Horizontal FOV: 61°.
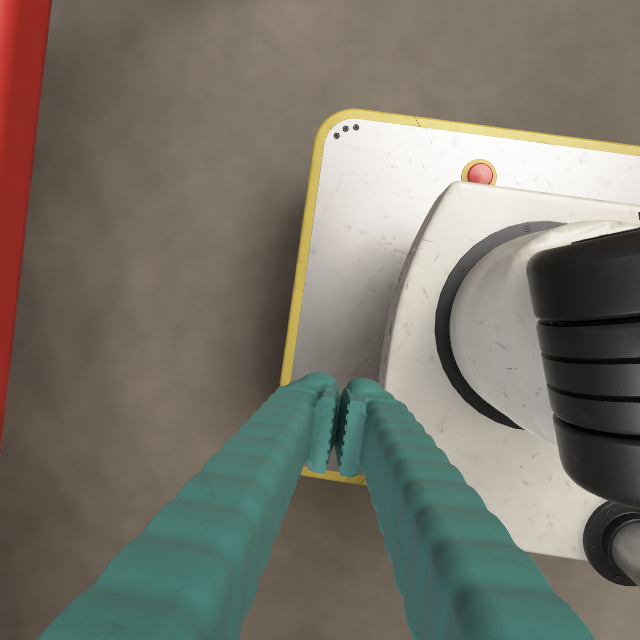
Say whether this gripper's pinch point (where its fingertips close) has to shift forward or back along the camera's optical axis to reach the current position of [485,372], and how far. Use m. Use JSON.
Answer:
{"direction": "forward", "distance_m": 0.167}

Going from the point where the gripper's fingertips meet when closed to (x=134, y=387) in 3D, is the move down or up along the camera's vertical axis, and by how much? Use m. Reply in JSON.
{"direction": "down", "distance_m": 0.076}

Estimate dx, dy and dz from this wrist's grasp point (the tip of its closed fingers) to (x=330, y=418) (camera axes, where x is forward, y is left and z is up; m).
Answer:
(-0.034, 0.004, 0.008)

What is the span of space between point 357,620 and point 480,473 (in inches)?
26.55

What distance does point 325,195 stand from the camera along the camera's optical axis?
2.442ft

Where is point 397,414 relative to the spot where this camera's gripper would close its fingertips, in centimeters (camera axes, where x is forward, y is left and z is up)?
(-4.3, -2.7, 1.1)

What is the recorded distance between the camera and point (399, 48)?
1004 millimetres

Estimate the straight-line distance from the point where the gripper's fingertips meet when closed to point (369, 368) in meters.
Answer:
0.459

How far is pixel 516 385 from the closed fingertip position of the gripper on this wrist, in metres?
0.202

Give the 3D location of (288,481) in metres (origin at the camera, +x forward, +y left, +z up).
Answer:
(0.194, 0.011, -0.058)

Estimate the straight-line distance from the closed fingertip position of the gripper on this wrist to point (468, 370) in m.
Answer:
0.235

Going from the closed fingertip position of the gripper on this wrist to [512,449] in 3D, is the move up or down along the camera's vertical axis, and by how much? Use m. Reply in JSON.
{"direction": "down", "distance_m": 0.075}

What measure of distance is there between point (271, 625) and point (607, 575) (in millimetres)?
735

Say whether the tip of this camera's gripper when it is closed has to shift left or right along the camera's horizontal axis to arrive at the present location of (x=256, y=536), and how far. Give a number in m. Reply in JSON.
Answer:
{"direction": "left", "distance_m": 0.025}

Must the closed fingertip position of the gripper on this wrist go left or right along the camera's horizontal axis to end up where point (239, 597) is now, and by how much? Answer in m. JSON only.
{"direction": "left", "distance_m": 0.027}

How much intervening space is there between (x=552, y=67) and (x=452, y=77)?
0.182 metres

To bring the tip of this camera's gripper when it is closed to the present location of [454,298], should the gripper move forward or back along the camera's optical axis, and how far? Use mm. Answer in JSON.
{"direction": "forward", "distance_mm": 243}

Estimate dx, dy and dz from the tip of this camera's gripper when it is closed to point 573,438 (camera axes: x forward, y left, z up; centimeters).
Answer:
(1.4, -13.6, -1.3)

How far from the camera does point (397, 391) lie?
547 millimetres

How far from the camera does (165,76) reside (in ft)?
3.359
